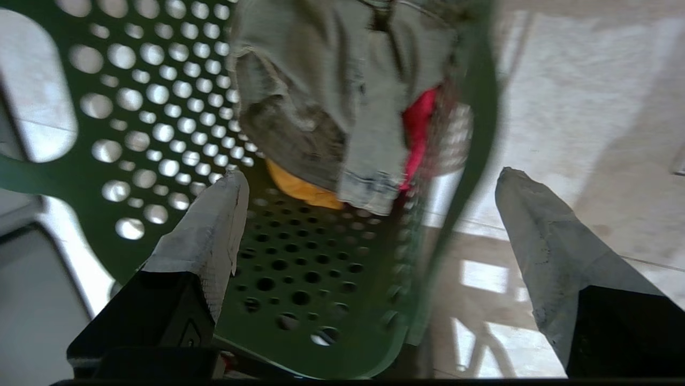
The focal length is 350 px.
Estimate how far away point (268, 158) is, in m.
0.438
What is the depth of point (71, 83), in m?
0.270
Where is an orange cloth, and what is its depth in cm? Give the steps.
Pixel: (293, 186)
Opposite edges: (269, 172), (341, 209)
Apparent size = √((341 - 269)² + (209 - 172)²) = 81 px
Actual size ≈ 11.2 cm
Depth = focal length · actual size / apparent size = 350 · 11.2 / 81 = 48.4 cm
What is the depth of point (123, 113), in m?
0.313
